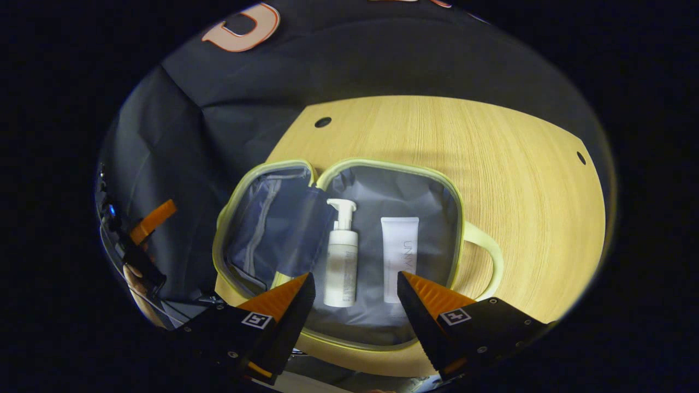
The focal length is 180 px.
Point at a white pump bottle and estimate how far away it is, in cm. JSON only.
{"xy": [342, 261], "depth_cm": 22.7}
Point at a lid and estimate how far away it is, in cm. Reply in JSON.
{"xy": [273, 224], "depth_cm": 30.4}
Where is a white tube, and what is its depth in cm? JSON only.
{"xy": [398, 256], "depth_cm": 22.4}
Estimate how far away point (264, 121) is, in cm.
59.5
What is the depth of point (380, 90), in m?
0.416
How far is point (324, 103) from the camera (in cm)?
53.6
